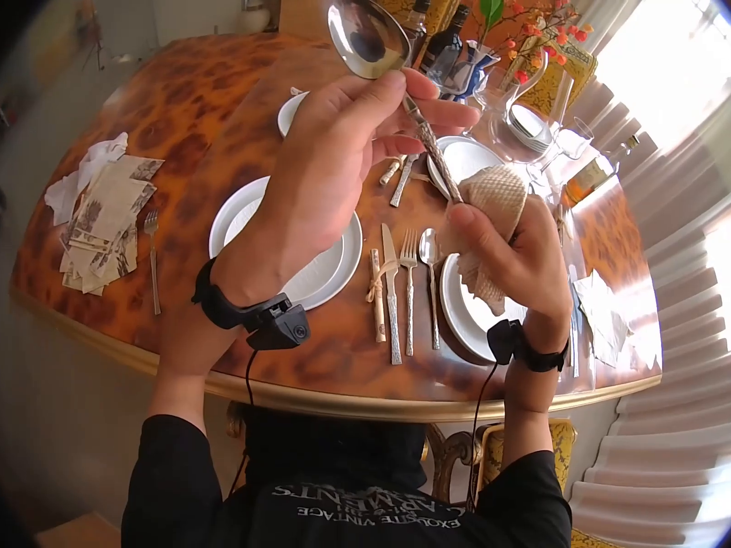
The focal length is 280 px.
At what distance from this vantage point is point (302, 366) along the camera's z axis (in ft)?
1.181

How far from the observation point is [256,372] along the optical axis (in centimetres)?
35.0

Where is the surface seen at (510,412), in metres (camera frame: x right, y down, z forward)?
(0.218, 0.210, 0.346)

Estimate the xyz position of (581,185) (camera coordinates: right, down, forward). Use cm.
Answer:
(60.7, -25.4, 59.2)

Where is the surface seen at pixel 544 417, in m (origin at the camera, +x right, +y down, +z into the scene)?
(0.255, 0.206, 0.304)

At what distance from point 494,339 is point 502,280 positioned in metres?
0.126

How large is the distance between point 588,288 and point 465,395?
43.0cm

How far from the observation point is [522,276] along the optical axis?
176 millimetres

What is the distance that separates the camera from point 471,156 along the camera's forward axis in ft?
1.738

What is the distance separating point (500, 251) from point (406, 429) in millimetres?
522

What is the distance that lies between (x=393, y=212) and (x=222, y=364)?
1.198 ft

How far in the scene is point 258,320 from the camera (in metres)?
0.212

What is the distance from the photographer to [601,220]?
2.170ft

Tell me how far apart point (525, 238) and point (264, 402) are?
376 mm

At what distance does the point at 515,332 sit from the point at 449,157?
0.383 meters

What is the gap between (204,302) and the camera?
192 millimetres

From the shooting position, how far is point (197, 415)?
0.734 feet

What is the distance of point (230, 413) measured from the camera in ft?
1.857
